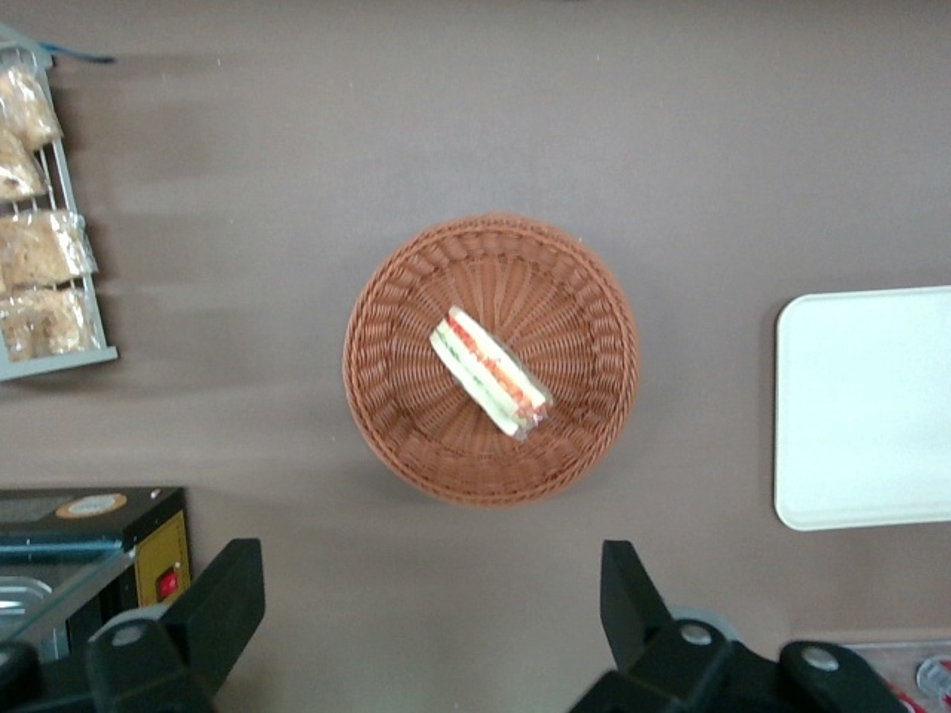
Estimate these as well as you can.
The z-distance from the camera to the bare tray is 63.7 centimetres.
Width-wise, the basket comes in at 29.0 centimetres.
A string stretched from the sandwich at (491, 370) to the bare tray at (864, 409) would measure 43.4 centimetres.
